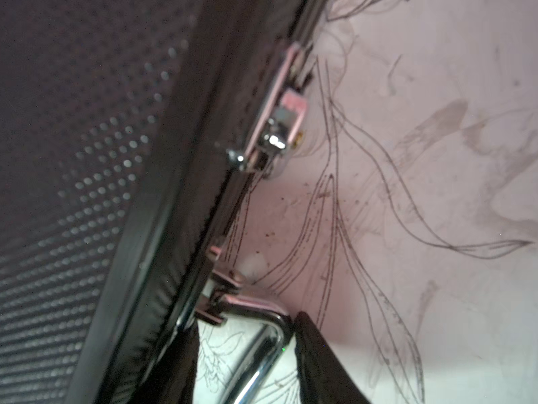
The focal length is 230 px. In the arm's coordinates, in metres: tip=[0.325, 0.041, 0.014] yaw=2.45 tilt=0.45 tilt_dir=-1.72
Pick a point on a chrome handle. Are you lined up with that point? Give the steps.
Chrome handle: at (262, 349)
Spot straight below the gripper: (252, 317)
Gap right in the picture ~ 0.005 m
Gap up in the picture ~ -0.013 m
Picture right, in the arm's axes = (cos(yaw), sin(yaw)) = (cos(2.45), sin(2.45)) = (-0.770, 0.638)
Picture up, in the arm's axes = (-sin(yaw), cos(yaw)) = (-0.638, -0.770)
Move = gap right * picture right + gap up * picture up = 0.005 * (-0.770, 0.638) + (-0.013) * (-0.638, -0.770) = (0.004, 0.013) m
New position = tip + move = (0.325, 0.041) + (0.004, 0.013) = (0.329, 0.054) m
Distance to move = sqrt(0.004**2 + 0.013**2) = 0.014 m
Lined up (within 0.02 m)? 0.014 < 0.02, so yes
